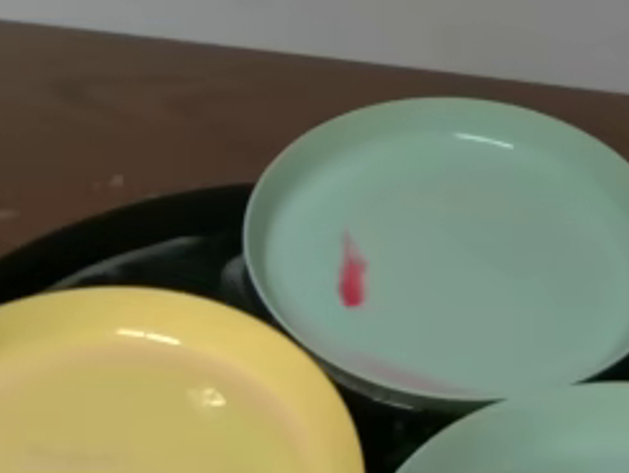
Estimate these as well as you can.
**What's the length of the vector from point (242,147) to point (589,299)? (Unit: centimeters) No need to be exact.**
About 23 centimeters.

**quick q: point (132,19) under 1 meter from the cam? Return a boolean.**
true

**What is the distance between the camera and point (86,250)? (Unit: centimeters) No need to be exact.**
39 centimeters, roughly.

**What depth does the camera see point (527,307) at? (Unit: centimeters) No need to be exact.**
Around 36 centimeters.

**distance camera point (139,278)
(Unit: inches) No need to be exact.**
The camera is 15 inches from point (139,278).

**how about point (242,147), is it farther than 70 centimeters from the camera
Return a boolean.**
false

